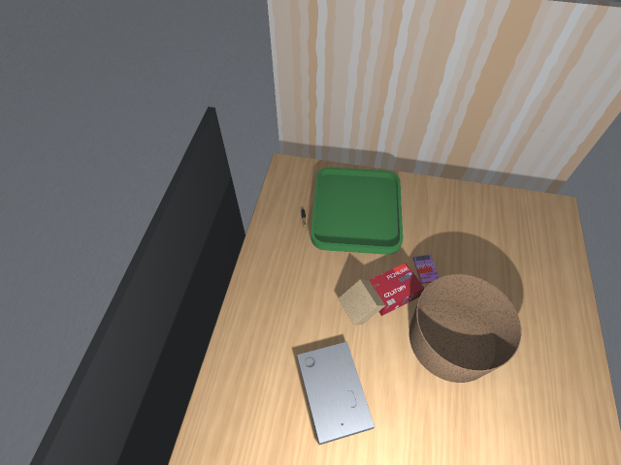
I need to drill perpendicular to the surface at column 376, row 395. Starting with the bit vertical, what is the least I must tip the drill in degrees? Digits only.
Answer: 0
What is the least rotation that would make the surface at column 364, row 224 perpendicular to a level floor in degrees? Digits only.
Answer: 90
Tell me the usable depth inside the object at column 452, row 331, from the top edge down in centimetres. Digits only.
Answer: 11.1
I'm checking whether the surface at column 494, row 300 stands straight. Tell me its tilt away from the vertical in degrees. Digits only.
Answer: 4
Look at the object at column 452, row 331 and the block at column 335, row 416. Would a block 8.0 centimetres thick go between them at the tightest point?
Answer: Yes
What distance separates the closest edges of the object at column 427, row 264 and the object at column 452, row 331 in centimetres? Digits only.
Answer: 4.5
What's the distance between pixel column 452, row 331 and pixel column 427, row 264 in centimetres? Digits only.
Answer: 16.8
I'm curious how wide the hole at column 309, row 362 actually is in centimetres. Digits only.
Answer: 2.1
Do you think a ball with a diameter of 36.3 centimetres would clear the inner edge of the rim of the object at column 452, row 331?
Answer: No
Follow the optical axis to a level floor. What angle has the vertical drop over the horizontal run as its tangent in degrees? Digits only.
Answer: 57
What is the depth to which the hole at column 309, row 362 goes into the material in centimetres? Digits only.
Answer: 0.6
